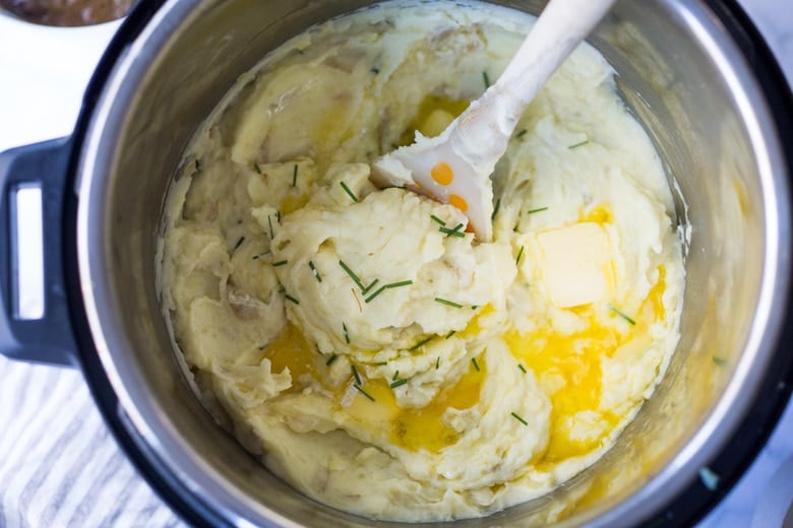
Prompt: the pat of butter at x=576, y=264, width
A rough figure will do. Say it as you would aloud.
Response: three centimetres

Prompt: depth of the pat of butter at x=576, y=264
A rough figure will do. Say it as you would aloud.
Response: fifty centimetres

